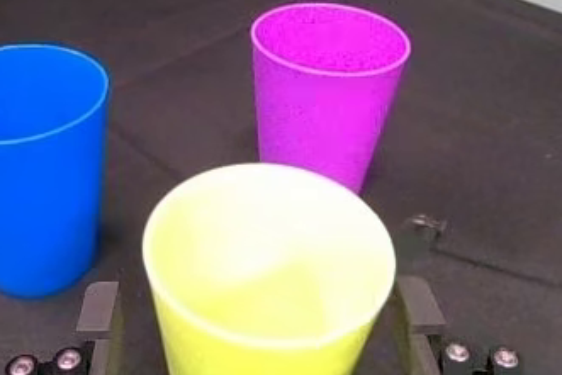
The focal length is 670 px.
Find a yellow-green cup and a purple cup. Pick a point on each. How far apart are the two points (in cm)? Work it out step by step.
Yellow-green cup: at (269, 260), depth ≈ 20.3 cm
Purple cup: at (333, 128), depth ≈ 25.8 cm
Difference in the image plane ≈ 4.7 cm
Depth difference = 25.8 − 20.3 = 5.5 cm
Straight-line distance = √(difference in the image plane² + depth difference²) = √(4.7² + 5.5²) = 7.2 cm
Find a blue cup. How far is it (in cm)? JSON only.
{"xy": [12, 116], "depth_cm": 26.5}
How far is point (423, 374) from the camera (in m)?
0.15
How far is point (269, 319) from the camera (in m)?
0.21
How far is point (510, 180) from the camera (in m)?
0.33
